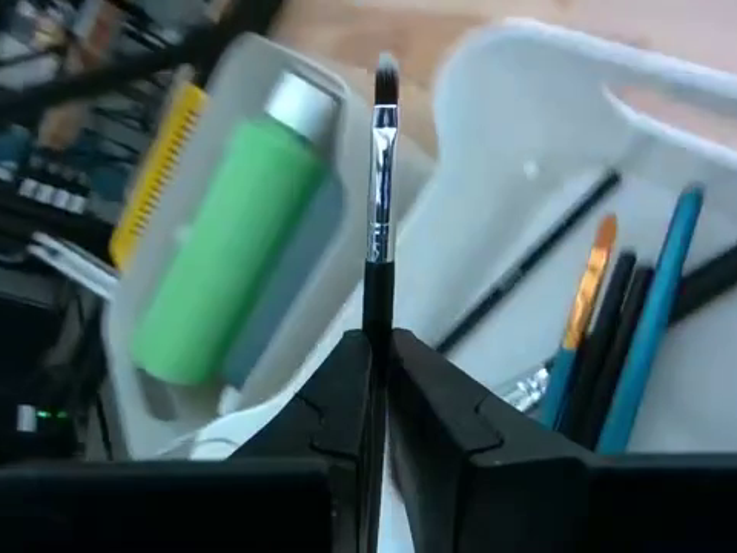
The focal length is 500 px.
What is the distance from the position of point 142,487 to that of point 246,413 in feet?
0.565

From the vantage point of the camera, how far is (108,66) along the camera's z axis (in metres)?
0.380

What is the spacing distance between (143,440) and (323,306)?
115 millimetres

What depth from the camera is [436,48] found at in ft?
0.919

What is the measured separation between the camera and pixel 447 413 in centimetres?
7.1

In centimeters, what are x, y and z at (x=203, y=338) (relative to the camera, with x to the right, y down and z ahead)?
(-8.3, 3.1, 24.6)

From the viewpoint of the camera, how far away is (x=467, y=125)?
166 mm

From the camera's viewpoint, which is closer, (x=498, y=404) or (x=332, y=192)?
(x=498, y=404)

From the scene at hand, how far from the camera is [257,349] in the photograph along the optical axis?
0.235m

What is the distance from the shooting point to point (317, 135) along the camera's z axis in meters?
0.235

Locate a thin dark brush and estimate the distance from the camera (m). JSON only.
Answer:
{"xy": [383, 183], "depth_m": 0.111}

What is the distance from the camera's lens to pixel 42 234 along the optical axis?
0.402 meters

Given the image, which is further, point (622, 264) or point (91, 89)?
point (91, 89)

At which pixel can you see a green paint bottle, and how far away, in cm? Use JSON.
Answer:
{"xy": [235, 263], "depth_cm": 23.7}

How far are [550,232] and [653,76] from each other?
0.082 metres

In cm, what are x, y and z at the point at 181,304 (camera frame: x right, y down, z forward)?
(-9.1, 1.4, 23.9)

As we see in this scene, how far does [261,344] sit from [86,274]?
0.251 m

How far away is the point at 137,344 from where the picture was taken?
0.246 metres
